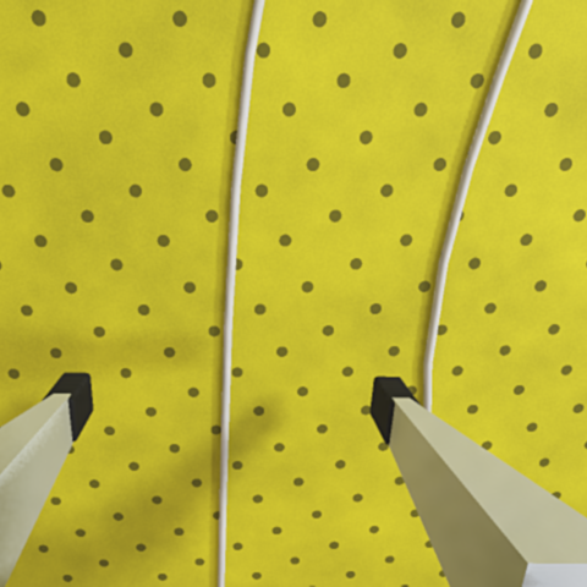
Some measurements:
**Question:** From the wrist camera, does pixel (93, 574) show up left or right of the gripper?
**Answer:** The answer is left.

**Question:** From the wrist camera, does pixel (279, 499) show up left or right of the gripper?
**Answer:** The answer is right.

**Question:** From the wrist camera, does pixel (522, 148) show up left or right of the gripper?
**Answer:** The answer is right.

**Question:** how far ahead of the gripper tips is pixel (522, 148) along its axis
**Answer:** 4.2 centimetres in the pointing direction.

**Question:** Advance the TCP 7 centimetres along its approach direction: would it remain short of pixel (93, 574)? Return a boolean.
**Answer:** False

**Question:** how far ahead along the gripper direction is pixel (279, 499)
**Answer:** 4.2 centimetres from the fingertips.

